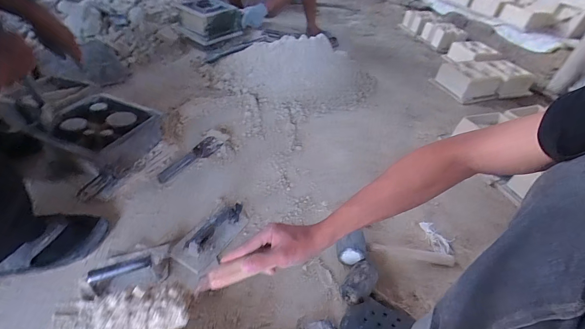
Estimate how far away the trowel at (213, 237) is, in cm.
68.5
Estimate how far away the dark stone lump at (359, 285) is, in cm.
63.6
